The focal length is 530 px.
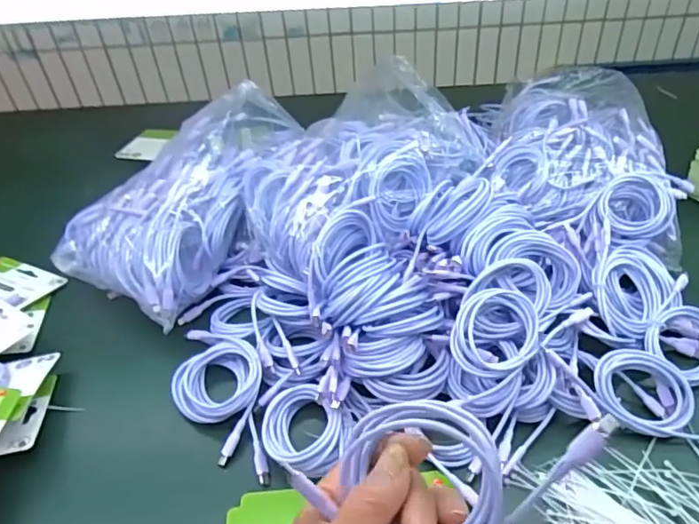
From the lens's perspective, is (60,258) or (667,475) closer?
(667,475)

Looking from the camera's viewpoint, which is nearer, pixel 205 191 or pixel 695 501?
pixel 695 501

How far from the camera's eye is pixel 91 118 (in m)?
0.85

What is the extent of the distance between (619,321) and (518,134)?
11.34 inches

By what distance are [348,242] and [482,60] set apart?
0.42 metres

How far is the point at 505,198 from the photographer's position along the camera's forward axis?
22.22 inches

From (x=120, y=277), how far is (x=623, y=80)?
754 mm

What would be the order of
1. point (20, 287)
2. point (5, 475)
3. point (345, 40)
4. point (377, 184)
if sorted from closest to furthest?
point (5, 475) → point (377, 184) → point (20, 287) → point (345, 40)

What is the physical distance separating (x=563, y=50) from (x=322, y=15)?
373mm

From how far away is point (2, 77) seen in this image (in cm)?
71.6

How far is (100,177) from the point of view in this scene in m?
0.88

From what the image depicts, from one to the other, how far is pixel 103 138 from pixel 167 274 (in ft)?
1.38

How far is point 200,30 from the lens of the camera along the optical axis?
71.8cm

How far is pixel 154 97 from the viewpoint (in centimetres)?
76.3

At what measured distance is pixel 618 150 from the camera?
0.64 m

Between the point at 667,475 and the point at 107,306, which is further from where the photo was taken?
the point at 107,306

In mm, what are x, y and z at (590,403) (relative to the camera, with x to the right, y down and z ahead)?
(215, 126, 457)

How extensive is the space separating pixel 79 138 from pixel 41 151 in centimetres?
5.6

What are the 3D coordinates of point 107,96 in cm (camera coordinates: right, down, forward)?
(-32.8, -22.6, 75.4)

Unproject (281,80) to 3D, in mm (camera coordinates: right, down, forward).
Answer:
(-96, -260, 769)

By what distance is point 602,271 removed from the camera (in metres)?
0.52

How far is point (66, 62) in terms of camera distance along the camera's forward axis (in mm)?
718

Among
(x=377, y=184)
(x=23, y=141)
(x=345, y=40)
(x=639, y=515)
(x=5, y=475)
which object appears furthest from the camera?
(x=23, y=141)
